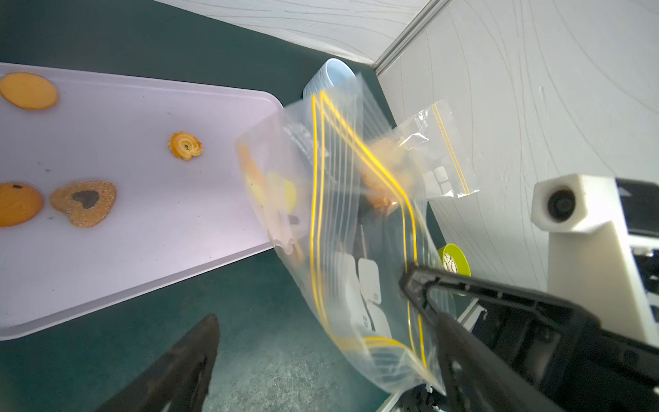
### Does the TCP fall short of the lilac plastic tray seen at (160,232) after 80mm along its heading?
Yes.

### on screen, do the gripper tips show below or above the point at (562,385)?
Above.

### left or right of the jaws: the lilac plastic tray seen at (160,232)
Left.

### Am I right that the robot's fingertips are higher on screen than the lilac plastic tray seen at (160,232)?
No.

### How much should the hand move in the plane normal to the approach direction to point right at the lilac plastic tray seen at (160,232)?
Left: 206mm, then down: 77mm.

